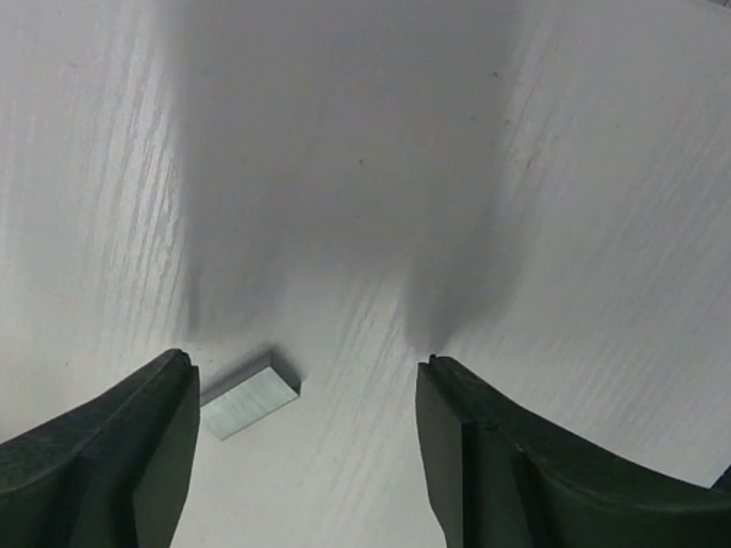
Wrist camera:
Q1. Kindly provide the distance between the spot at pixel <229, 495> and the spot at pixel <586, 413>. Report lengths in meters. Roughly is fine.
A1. 0.10 meters

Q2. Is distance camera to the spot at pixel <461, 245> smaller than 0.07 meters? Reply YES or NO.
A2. NO

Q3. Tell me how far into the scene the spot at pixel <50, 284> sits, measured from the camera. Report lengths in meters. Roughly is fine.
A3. 0.15 meters

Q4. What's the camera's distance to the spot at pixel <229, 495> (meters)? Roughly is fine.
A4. 0.18 meters

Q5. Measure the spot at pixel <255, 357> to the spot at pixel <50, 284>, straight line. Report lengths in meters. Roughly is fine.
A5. 0.05 meters

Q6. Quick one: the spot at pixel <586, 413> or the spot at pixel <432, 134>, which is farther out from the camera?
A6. the spot at pixel <586, 413>

